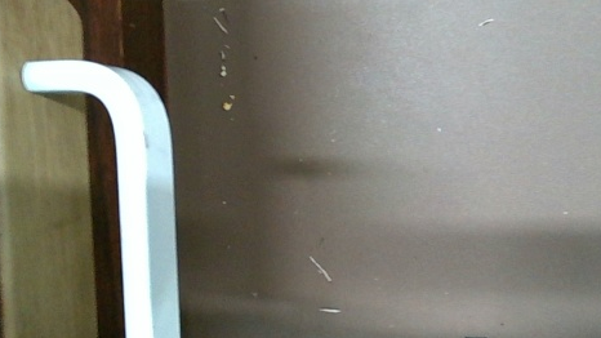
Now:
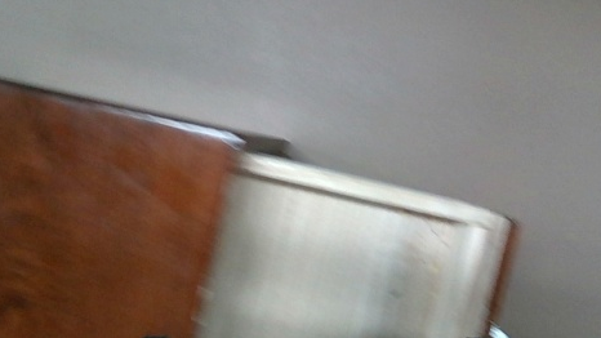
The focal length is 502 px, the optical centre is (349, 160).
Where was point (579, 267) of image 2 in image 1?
out of view
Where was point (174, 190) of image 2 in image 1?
out of view
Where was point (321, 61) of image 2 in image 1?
out of view
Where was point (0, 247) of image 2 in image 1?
out of view
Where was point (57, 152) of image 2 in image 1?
out of view
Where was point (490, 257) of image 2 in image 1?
out of view
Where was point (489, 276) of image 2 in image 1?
out of view
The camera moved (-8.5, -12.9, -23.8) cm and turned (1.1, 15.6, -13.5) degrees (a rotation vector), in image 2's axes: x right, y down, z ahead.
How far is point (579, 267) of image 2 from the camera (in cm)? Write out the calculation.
Match in image 1: out of view, so can't triangulate
Estimated depth ≈ 48.8 cm
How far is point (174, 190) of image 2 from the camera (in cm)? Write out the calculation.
Match in image 1: out of view, so can't triangulate
Estimated depth ≈ 27.3 cm
